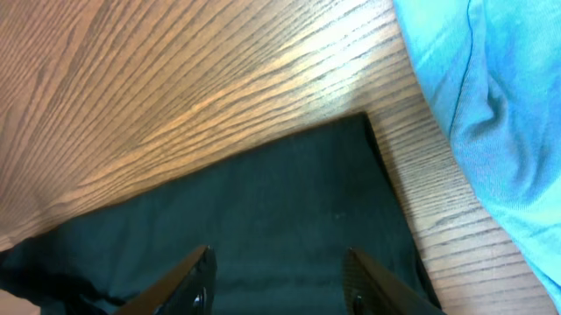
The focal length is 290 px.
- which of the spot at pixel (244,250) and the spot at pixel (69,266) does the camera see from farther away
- Looks like the spot at pixel (69,266).
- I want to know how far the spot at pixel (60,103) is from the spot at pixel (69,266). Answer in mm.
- Best guess: 263 mm.
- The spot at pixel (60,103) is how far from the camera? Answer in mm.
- Estimated at 310 mm.
